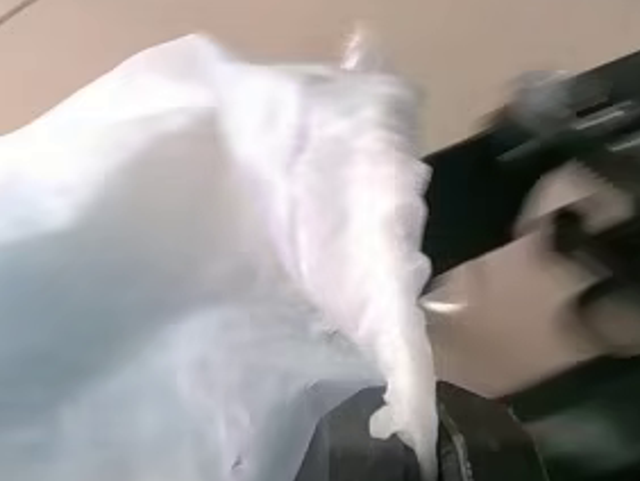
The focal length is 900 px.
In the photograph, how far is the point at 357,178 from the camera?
0.359 ft

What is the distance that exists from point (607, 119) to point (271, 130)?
0.212ft

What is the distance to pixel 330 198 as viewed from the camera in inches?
4.34

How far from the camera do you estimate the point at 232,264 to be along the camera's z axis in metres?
0.120

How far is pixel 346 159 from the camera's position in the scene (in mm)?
113

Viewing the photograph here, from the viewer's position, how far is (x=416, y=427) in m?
0.077

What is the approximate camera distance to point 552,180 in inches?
7.19

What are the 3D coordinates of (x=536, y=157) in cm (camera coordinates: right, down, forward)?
(4.0, -1.5, 16.8)

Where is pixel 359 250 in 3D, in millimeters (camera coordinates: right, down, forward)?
(4, 1, 101)

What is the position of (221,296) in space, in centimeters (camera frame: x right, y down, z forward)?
(-1.3, 0.7, 11.8)

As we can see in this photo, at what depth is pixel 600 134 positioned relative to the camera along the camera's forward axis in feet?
0.512

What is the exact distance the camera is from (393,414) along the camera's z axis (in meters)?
0.079

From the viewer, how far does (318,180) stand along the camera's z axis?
4.50 inches
